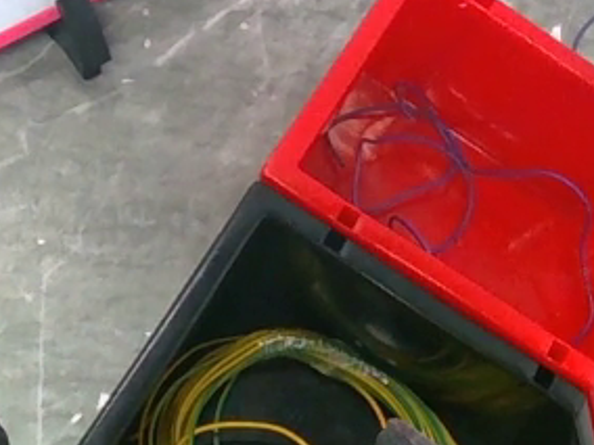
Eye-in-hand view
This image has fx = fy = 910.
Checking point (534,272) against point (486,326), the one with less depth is point (486,326).
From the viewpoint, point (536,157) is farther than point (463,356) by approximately 95mm.
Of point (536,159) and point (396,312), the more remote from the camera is point (536,159).
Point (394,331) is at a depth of 344mm.
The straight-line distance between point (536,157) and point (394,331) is 129mm.
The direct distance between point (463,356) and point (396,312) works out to 29mm.
